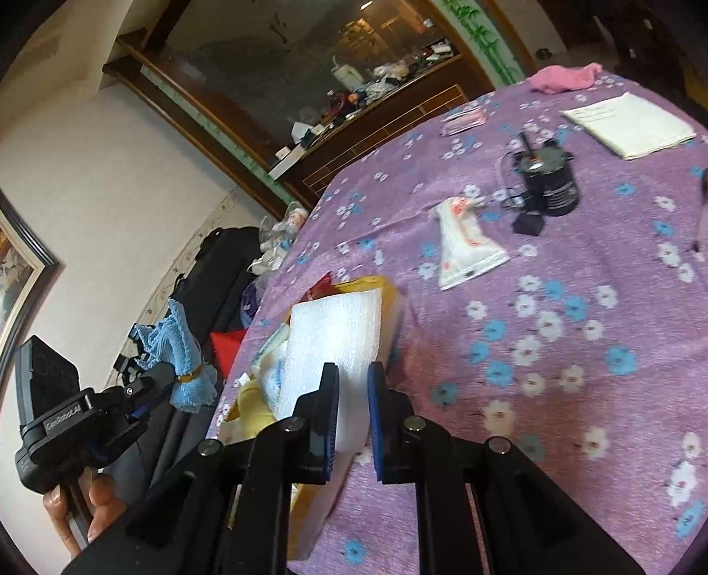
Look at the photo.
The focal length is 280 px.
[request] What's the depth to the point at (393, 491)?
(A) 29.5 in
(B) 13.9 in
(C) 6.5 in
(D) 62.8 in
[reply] C
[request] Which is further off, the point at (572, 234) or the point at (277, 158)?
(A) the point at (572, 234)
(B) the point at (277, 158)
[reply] B
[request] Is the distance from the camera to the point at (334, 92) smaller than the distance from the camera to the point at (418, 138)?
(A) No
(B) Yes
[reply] A
